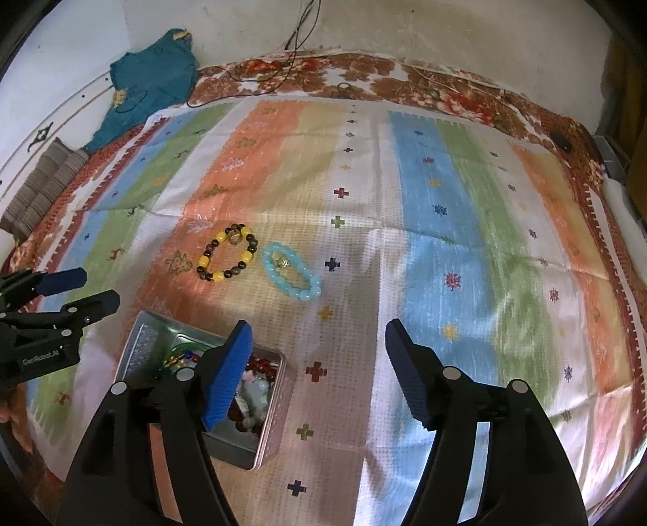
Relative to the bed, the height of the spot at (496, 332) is 0 cm.
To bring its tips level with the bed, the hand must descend 10 cm.
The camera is 23 cm above the bed.
